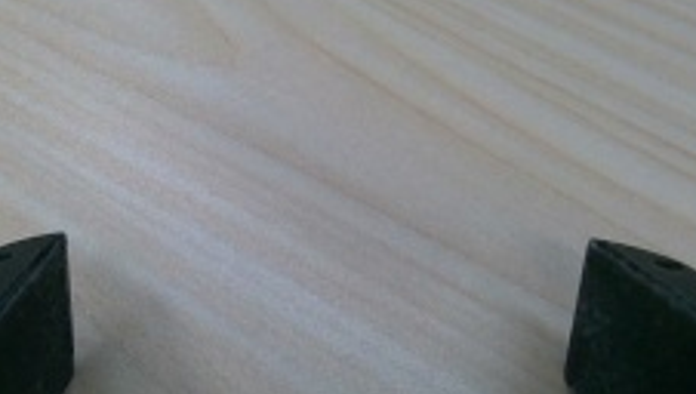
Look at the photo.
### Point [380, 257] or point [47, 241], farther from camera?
point [380, 257]

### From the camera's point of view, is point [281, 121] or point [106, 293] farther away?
point [281, 121]

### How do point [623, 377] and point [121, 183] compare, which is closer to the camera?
point [623, 377]

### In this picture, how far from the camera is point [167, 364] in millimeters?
104

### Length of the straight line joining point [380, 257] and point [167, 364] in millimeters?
41

